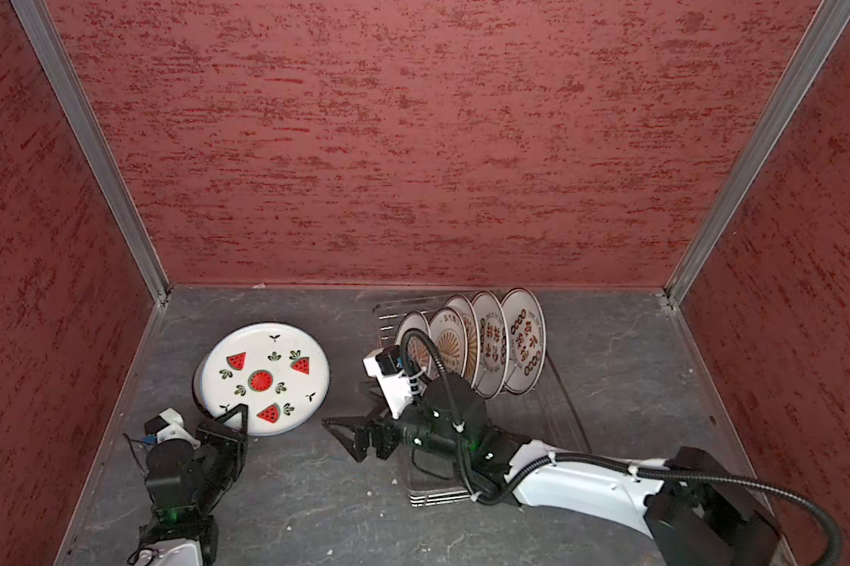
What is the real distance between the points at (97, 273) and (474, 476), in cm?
82.2
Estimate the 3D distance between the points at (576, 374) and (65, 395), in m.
0.955
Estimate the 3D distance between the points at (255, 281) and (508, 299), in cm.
59.3
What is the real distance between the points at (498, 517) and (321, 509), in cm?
29.7
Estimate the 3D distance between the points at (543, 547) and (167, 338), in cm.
85.3
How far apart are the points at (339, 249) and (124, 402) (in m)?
0.548
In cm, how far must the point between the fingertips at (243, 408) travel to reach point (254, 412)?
2.1
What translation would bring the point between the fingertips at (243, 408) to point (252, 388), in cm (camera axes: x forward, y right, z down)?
1.8, 1.0, -3.1
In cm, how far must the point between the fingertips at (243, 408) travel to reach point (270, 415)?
4.6
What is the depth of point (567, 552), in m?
0.867
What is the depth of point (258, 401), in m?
0.877
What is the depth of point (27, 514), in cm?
82.4
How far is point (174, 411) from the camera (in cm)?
82.0
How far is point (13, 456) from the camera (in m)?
0.791
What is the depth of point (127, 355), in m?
1.155
